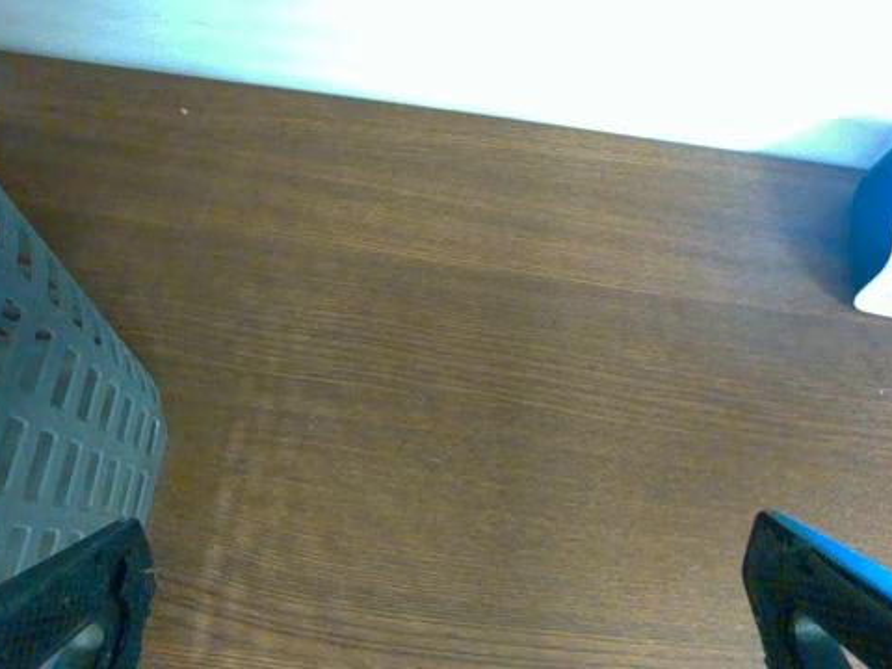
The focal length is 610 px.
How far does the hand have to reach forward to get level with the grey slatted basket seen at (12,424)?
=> around 11.4 centimeters
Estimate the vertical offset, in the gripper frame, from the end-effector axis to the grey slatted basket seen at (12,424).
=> down: 5.5 centimeters
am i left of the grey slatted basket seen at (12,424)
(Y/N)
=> N
